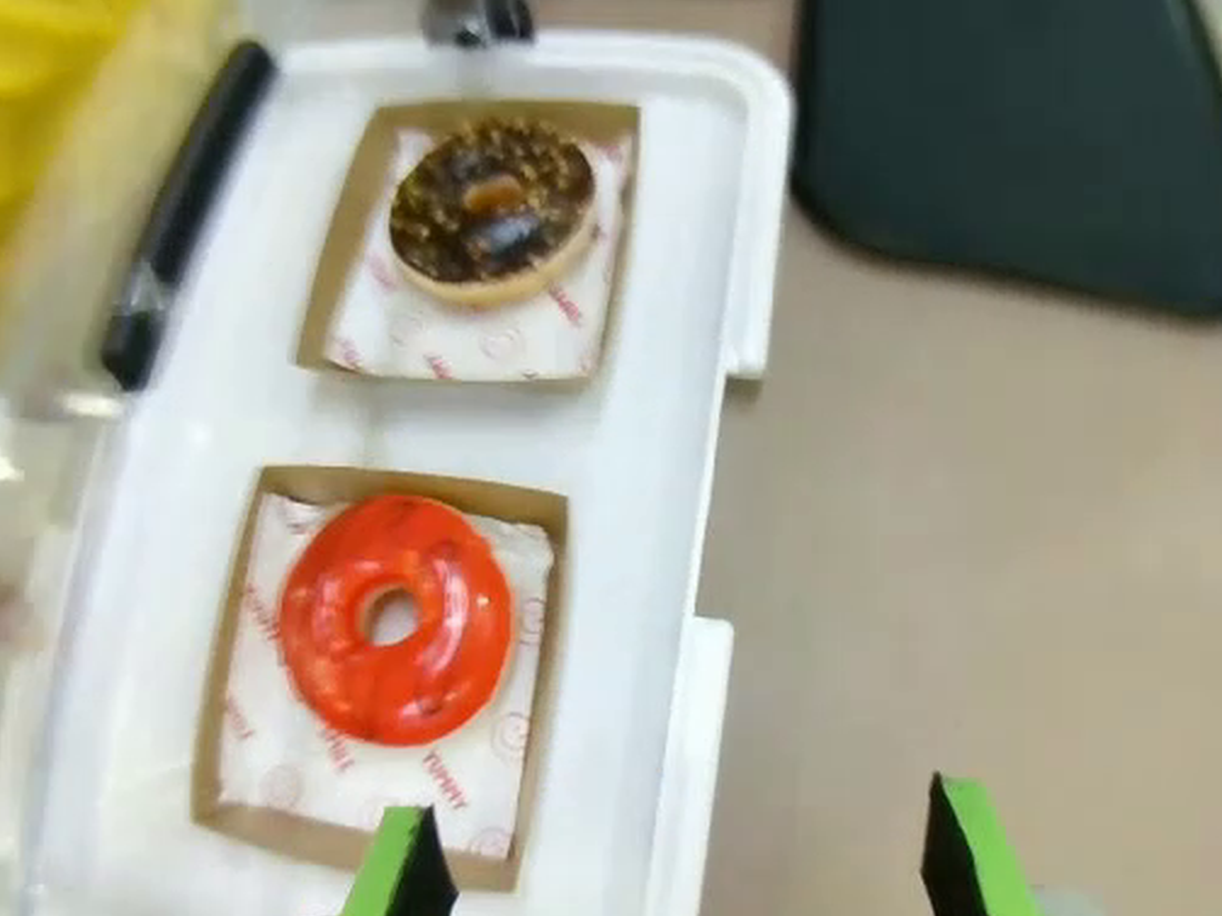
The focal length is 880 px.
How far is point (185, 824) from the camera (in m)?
0.333
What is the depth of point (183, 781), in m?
0.338
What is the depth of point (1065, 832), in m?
0.308
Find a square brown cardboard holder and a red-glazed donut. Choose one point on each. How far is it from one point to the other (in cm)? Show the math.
Square brown cardboard holder: at (307, 839), depth ≈ 30.7 cm
Red-glazed donut: at (387, 693), depth ≈ 30.2 cm
Difference across the image ≈ 6.9 cm
Depth difference = 30.7 - 30.2 = 0.5 cm
Distance = √(difference across the image² + depth difference²) = √(6.9² + 0.5²) = 6.9 cm
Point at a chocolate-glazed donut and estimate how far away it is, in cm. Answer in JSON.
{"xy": [496, 207], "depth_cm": 35.9}
